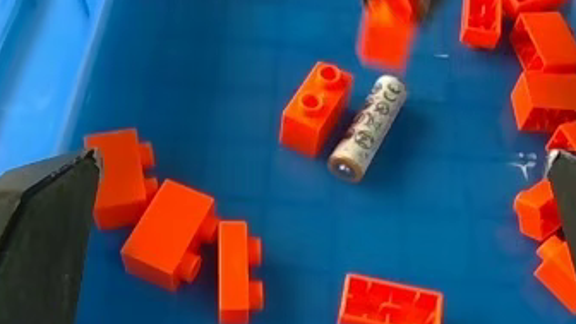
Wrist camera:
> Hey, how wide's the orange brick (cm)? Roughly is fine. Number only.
2
